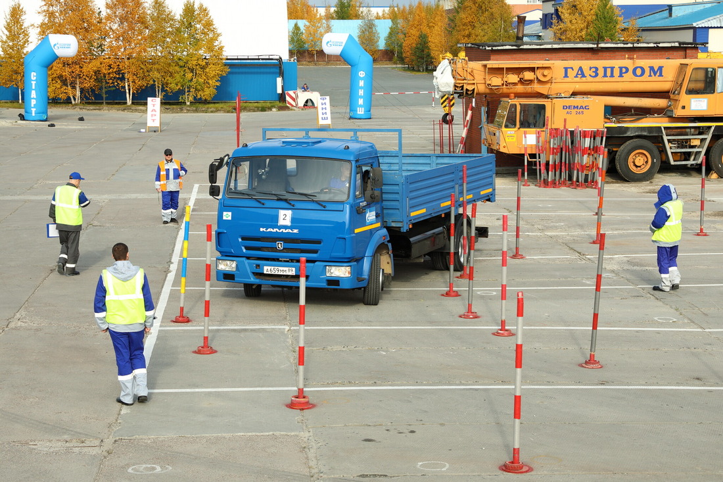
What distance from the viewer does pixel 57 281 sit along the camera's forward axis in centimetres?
1451

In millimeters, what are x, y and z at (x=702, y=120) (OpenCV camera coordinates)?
(11057, -3903, 28125)

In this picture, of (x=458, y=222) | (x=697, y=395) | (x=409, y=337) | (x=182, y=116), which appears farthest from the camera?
(x=182, y=116)

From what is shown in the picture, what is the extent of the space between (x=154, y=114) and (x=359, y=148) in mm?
29236

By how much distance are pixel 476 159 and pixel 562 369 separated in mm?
6443

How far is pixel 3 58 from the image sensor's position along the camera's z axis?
54094mm

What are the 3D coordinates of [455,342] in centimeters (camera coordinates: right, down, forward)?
(123, 134, 1136)

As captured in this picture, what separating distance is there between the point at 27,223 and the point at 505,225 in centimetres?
1229

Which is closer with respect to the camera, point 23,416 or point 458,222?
point 23,416

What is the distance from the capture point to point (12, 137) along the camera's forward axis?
1463 inches

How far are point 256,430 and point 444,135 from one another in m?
33.3

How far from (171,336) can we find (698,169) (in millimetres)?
23623

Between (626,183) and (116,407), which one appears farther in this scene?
(626,183)

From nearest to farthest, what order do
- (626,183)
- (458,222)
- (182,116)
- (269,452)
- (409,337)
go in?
1. (269,452)
2. (409,337)
3. (458,222)
4. (626,183)
5. (182,116)

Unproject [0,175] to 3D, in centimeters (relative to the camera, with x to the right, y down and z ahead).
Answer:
(-1122, -205, 2698)

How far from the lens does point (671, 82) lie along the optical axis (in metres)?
28.3

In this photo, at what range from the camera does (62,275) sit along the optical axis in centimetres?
1491

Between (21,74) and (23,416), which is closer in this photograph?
(23,416)

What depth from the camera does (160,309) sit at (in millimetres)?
12867

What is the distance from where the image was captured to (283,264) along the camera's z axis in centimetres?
1241

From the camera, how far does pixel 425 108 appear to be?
5747 centimetres

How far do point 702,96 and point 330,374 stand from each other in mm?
21663

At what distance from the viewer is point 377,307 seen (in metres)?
13.2
